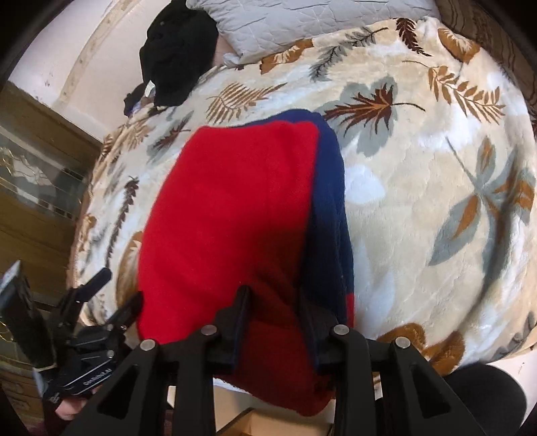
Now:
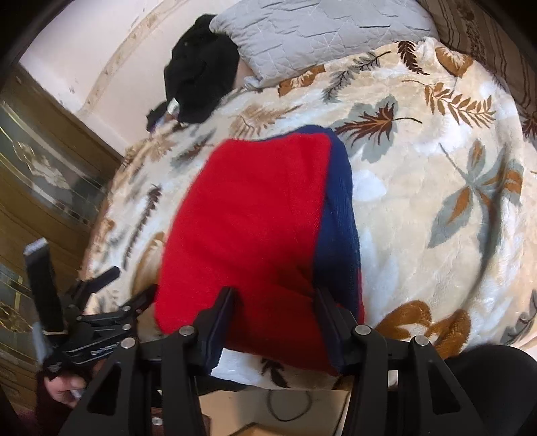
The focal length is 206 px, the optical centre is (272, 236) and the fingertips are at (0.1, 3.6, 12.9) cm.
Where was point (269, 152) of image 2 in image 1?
[249, 141]
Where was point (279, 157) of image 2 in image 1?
[260, 147]
